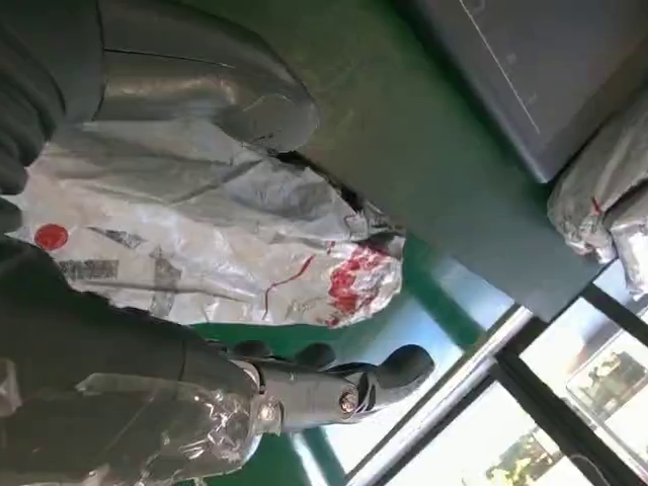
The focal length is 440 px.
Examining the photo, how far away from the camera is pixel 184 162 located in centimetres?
25.4

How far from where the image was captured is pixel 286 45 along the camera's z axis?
262mm

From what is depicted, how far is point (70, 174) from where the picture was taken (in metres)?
0.228

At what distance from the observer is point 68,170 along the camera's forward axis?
0.226 metres

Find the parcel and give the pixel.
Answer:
[212,233]
